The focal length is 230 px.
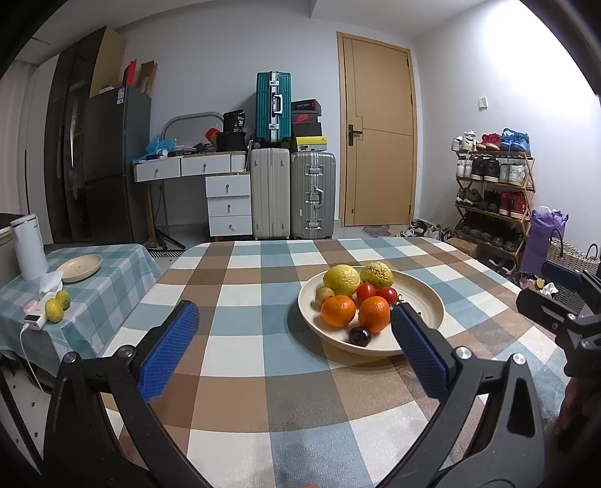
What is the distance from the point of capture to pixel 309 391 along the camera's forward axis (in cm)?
17.7

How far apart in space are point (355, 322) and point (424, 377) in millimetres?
216

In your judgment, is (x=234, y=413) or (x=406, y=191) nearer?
(x=234, y=413)

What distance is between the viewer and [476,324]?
0.233 metres

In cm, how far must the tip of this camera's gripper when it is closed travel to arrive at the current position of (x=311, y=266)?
31.8

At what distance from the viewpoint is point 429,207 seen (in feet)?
7.598

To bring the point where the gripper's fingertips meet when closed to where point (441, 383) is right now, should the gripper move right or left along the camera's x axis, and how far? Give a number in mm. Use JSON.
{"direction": "right", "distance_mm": 50}

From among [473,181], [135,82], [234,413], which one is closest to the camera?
[234,413]

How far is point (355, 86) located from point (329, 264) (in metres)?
2.339

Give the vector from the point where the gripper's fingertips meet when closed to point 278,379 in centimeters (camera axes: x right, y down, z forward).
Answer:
(-1.5, 10.4, 6.1)

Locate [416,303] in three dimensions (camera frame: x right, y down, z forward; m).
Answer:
(0.180, 0.100, 0.297)

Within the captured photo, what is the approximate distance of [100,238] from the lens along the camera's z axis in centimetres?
158.2

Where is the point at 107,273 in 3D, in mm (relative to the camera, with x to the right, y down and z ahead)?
(-579, 118, 535)

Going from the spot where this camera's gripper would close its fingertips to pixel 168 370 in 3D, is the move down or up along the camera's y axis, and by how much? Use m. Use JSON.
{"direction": "down", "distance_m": 0.019}

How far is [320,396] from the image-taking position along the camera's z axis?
0.559ft

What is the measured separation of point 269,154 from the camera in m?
1.648

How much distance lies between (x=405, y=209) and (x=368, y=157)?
0.793 metres

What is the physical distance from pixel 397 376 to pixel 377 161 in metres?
2.455

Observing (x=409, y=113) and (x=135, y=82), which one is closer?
(x=135, y=82)

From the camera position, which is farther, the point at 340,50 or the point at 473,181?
the point at 340,50

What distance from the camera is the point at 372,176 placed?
7.721 feet

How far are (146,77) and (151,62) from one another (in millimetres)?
184

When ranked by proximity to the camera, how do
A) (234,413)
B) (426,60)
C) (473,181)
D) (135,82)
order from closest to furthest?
(234,413) < (473,181) < (135,82) < (426,60)

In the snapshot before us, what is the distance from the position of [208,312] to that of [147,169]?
1699 mm

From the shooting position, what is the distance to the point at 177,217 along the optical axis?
2.122 metres

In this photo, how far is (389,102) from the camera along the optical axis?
6.953ft

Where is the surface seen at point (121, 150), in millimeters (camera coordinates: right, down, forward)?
(-1397, -689, 1388)
